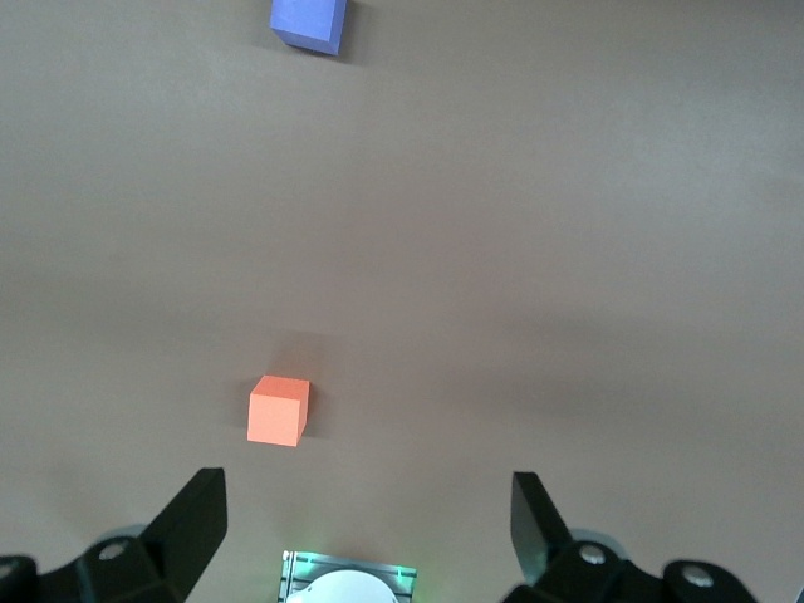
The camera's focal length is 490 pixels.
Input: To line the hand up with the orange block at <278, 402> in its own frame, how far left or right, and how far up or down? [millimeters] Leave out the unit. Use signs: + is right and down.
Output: [-135, 105]
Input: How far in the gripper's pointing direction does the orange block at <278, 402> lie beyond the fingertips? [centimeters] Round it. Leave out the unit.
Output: 40
